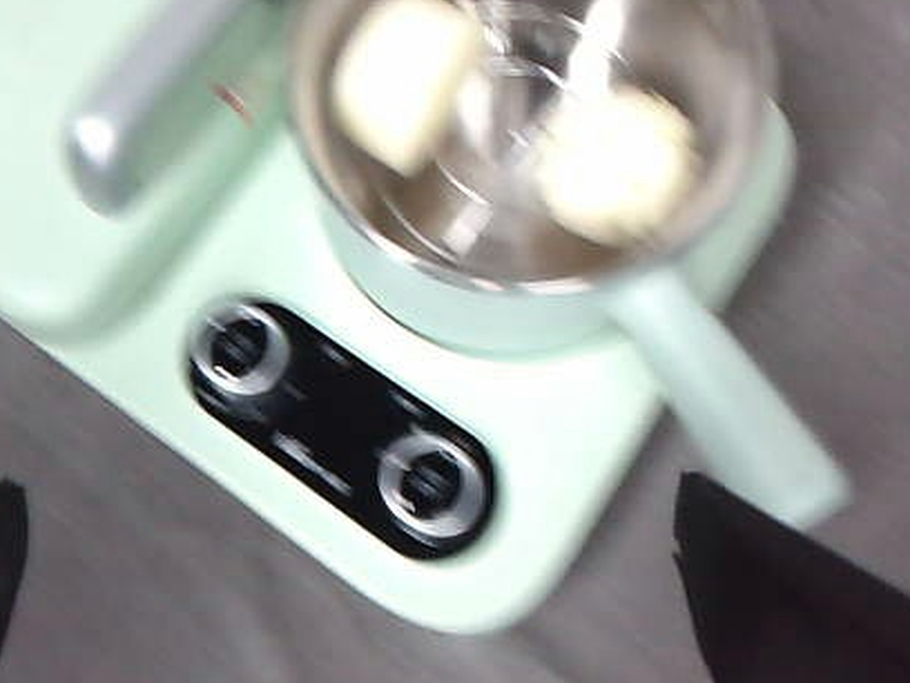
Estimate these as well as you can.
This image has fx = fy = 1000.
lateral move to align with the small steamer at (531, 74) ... 7cm right
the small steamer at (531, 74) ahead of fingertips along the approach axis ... 27cm
